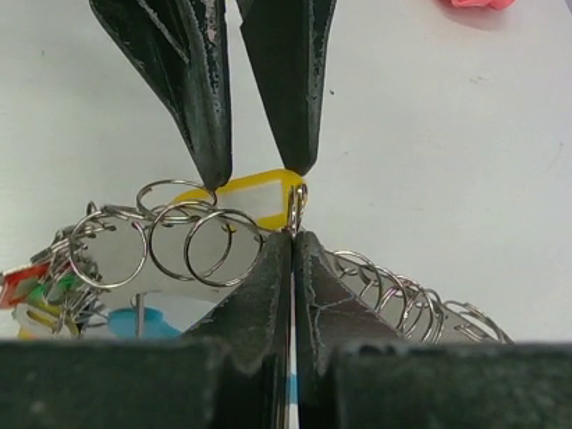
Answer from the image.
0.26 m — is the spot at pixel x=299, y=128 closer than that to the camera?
Yes.
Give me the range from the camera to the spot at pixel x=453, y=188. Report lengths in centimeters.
Somewhere near 44.1 cm.
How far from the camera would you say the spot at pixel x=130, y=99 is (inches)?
It's roughly 13.1 in from the lens.
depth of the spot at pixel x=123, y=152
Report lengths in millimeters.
Roughly 318 mm.
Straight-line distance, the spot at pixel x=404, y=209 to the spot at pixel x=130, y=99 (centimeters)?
My estimate is 20.9 cm.
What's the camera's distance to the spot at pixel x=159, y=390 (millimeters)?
Looks like 33 mm.
